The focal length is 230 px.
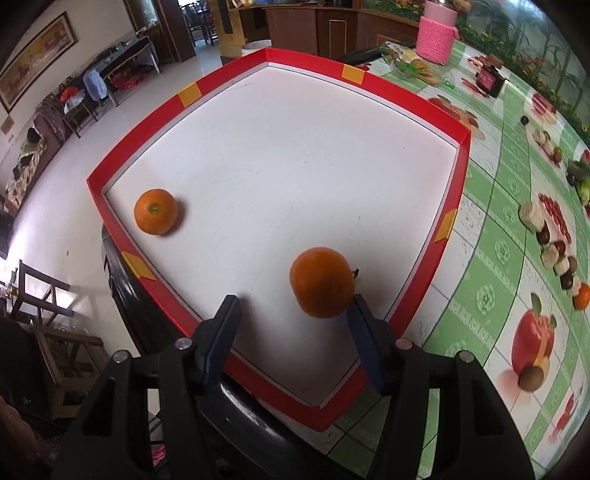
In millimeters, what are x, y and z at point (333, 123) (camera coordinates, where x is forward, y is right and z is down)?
(176, 36, -105)

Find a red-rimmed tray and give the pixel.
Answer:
(155, 122)

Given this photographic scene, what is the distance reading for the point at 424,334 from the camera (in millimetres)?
114

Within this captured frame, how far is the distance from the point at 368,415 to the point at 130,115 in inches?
112.12

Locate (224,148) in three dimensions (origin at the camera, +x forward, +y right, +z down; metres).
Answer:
(0.170, -0.056, -0.078)

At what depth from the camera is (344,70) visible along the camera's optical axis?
7.35 inches

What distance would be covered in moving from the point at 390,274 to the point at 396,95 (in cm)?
17.9

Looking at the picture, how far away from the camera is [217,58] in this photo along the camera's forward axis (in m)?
2.043

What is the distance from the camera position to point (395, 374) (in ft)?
0.201

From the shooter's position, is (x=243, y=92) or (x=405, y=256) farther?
(x=243, y=92)

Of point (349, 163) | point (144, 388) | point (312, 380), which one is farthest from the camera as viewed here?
point (349, 163)

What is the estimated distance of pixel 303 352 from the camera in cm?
11.3

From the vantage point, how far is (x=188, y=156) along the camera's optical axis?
0.169m

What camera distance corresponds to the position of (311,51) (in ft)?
3.447

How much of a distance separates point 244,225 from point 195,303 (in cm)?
5.8

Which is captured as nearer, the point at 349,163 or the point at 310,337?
the point at 310,337

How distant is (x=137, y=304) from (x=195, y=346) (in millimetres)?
92

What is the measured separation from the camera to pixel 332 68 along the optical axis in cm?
19.2

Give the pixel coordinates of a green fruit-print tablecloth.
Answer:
(498, 259)
